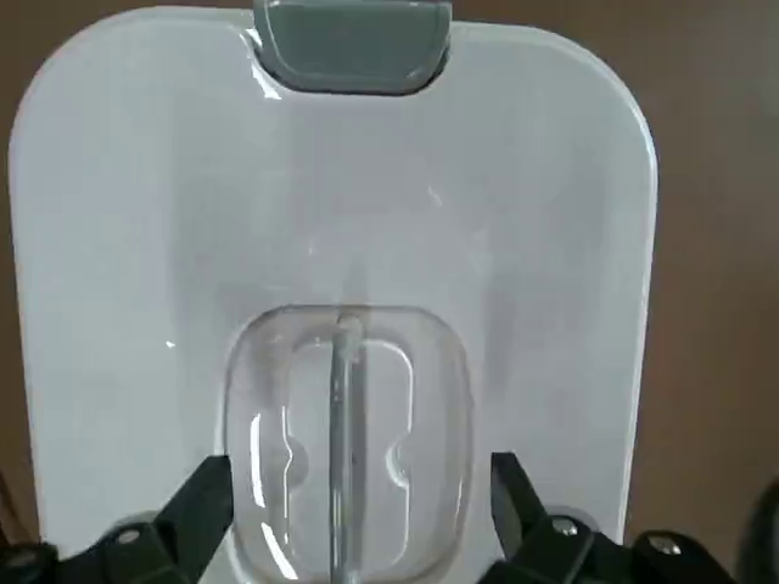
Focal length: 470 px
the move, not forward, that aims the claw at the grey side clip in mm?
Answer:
6 mm right / 134 mm up.
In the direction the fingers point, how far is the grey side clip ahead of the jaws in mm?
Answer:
Approx. 13 mm.
